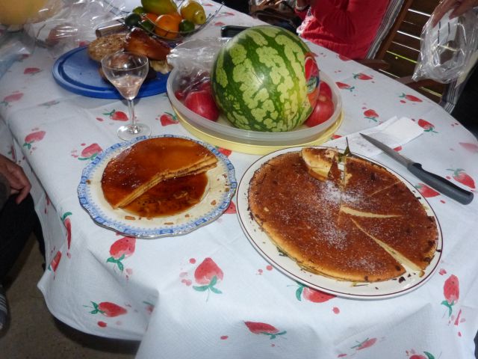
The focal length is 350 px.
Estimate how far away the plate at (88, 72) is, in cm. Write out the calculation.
Edges: (58, 58), (164, 92)
Real size ≈ 27.8 cm
Size in the image = √((164 - 58)² + (92 - 58)²) = 111 px
Distance = focal length · real size / size in the image = 350 · 27.8 / 111 = 87.7 cm
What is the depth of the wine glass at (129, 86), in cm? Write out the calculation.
Edges: (120, 50), (142, 136)
Real size ≈ 15.7 cm
Size in the image = √((142 - 120)² + (136 - 50)²) = 89 px
Distance = focal length · real size / size in the image = 350 · 15.7 / 89 = 61.7 cm
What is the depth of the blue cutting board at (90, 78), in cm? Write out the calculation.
Edges: (59, 57), (165, 92)
Real size ≈ 27.8 cm
Size in the image = √((165 - 59)² + (92 - 57)²) = 112 px
Distance = focal length · real size / size in the image = 350 · 27.8 / 112 = 86.9 cm
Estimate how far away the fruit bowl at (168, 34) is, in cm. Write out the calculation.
Edges: (122, 24), (218, 13)
Real size ≈ 28.6 cm
Size in the image = √((218 - 122)² + (24 - 13)²) = 97 px
Distance = focal length · real size / size in the image = 350 · 28.6 / 97 = 103.2 cm
